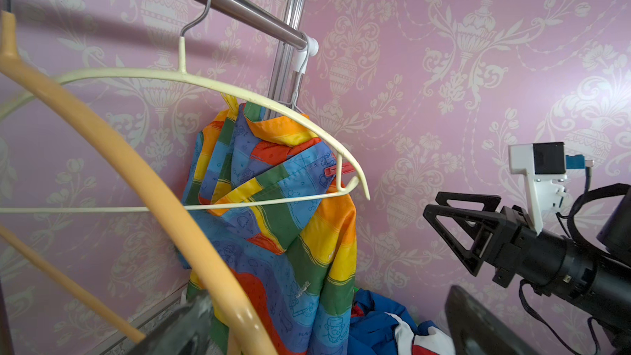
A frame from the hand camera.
Q: would 10 centimeters of forward travel leave the gripper short of the red clothespin at (329, 170)
Answer yes or no.
A: Yes.
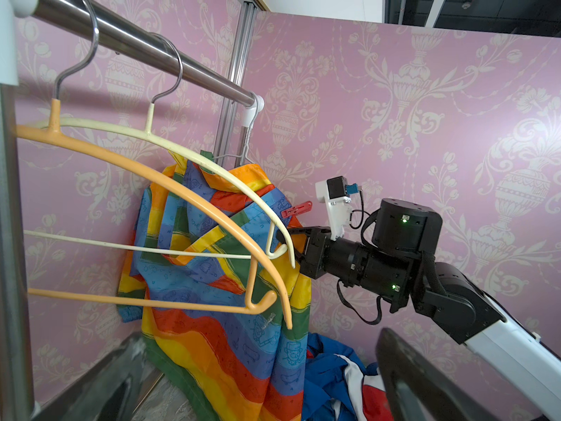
Q: would 70 centimeters of forward travel leave the gripper short of the red clothespin at (286, 214)
Answer yes or no.
A: No.
